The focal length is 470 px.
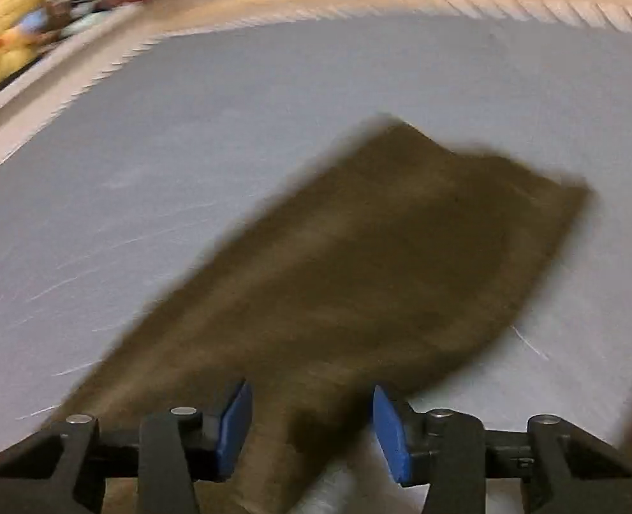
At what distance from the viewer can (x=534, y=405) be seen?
0.190m

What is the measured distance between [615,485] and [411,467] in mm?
39

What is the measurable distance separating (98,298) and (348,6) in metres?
0.567

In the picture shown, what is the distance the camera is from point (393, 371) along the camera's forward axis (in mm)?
226

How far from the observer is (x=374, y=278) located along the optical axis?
27.2 centimetres

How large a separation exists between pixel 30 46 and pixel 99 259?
1004 millimetres

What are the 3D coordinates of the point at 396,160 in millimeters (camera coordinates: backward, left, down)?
(-336, -58, -70)

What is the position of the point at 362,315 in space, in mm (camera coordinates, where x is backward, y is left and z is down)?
(-255, -25, 31)

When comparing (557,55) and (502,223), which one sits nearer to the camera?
(502,223)

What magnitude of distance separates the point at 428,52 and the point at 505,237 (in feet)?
1.005

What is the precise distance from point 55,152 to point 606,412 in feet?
2.986

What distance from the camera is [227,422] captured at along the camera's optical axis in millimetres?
95

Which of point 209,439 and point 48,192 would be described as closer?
point 209,439

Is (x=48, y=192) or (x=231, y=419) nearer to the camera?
(x=231, y=419)

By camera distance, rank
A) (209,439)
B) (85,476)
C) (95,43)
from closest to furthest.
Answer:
(85,476) < (209,439) < (95,43)

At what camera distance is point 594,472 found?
0.220ft

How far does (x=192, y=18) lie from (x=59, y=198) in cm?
63.6

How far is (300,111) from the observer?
48.0 centimetres

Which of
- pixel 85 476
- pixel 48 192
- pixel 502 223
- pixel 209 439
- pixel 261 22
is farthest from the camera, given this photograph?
pixel 261 22

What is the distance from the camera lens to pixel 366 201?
31.6 cm

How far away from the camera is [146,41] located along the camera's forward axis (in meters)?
1.119

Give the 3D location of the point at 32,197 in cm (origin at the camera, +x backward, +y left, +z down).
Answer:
(-66.7, 45.4, -10.1)

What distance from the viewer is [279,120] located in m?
0.482
